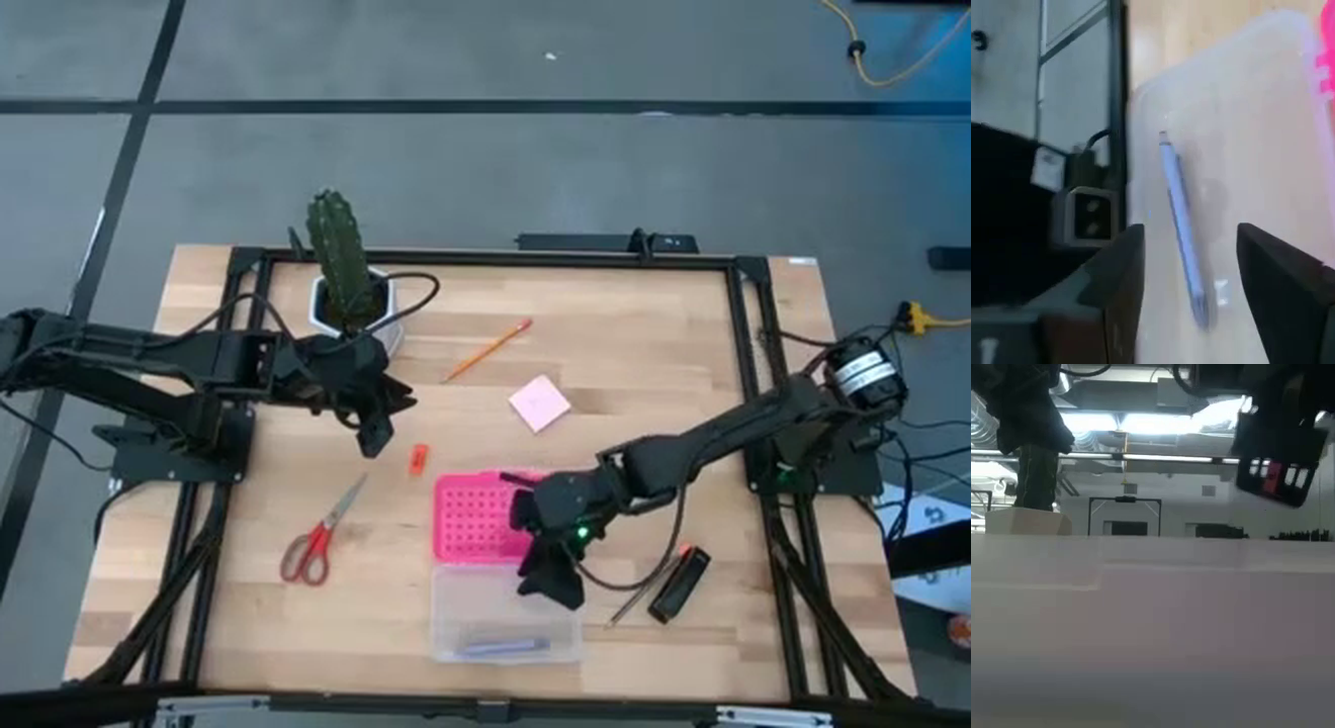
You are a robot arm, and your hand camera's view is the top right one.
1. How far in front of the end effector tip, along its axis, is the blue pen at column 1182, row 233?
Looks like 11.1 centimetres.
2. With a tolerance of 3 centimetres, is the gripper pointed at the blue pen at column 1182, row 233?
No.
